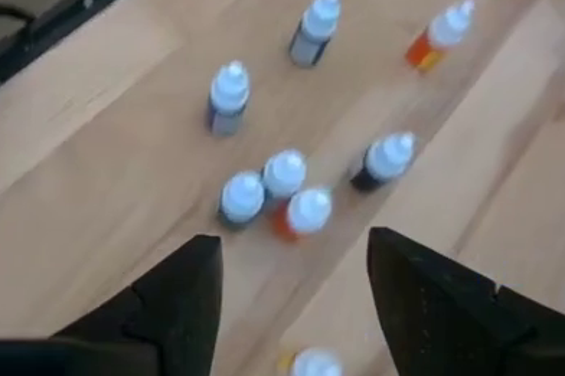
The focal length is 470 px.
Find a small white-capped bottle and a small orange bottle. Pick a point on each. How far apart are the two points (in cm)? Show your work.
Small white-capped bottle: at (314, 32), depth ≈ 24.1 cm
Small orange bottle: at (443, 35), depth ≈ 25.3 cm
Difference across the image ≈ 7.2 cm
Depth difference = 25.3 - 24.1 = 1.2 cm
Straight-line distance = sqrt(difference across the image^2 + depth difference^2) = sqrt(7.2^2 + 1.2^2) = 7.3 cm
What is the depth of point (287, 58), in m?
0.268
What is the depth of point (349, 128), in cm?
25.8
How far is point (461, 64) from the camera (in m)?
0.288
